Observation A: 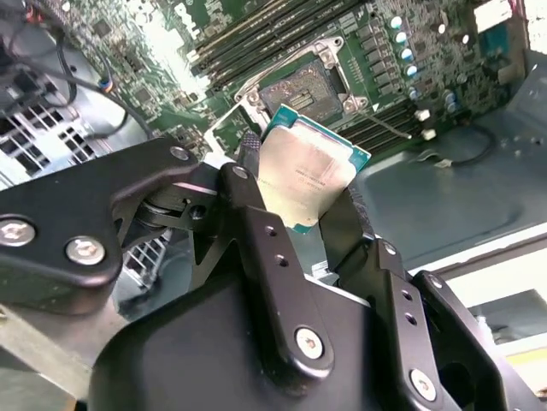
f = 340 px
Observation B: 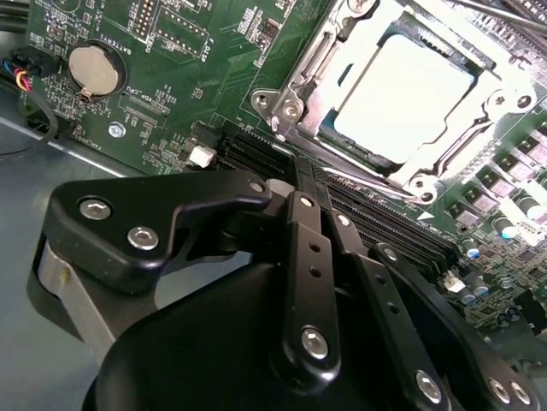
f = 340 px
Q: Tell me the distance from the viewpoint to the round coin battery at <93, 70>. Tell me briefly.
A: Roughly 13.7 centimeters.
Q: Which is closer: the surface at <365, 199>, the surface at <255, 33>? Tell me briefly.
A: The surface at <255, 33> is closest.
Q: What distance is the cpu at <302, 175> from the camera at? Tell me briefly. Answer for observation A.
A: It's roughly 14.5 centimeters from the lens.
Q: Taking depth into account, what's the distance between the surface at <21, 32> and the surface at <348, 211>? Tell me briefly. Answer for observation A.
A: Estimated: 29.9 centimeters.
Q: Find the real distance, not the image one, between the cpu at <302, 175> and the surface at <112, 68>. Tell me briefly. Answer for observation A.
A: Roughly 23.4 centimeters in a straight line.
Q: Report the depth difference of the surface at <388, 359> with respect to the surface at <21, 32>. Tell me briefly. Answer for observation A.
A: Something like -19.6 centimeters.
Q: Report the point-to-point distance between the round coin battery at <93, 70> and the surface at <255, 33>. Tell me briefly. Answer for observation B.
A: 6.8 centimeters
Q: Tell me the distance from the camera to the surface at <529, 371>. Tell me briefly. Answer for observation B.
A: 17.7 centimeters.
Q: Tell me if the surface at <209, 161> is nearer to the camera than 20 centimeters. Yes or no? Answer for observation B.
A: yes
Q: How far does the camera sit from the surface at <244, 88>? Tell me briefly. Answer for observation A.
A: Looks like 29.5 centimeters.
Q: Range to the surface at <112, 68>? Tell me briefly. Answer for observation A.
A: 28.9 centimeters.
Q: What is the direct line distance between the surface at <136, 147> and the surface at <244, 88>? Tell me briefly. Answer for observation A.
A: Close to 21.6 centimeters.
